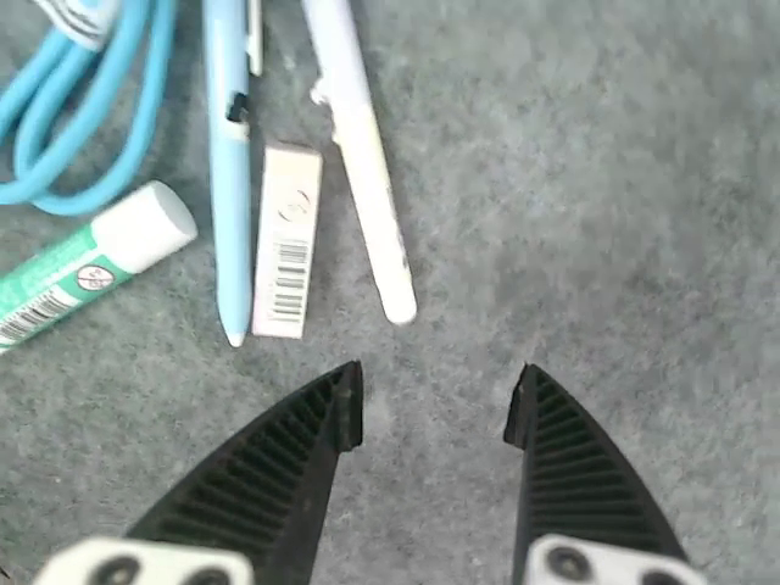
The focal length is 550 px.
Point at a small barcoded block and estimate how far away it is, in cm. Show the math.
Position in the image: (287, 239)
Opposite edges: (275, 336), (295, 146)
Apparent span = √((295 - 275)² + (336 - 146)²) = 191 px
Actual span ≈ 6.0 cm
Distance from the camera = focal length · actual span / apparent span = 550 · 6.0 / 191 = 17.3 cm
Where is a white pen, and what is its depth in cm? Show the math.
Position in the image: (361, 172)
Opposite edges: (344, 164), (384, 155)
Apparent span = √((384 - 344)² + (164 - 155)²) = 41 px
Actual span ≈ 1.3 cm
Distance from the camera = focal length · actual span / apparent span = 550 · 1.3 / 41 = 17.4 cm
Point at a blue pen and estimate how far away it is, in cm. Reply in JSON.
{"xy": [229, 182], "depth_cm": 16.6}
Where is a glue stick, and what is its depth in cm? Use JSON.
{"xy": [85, 273], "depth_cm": 16.0}
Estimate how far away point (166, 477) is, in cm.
20.7
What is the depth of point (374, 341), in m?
0.20
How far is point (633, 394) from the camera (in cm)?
22.0
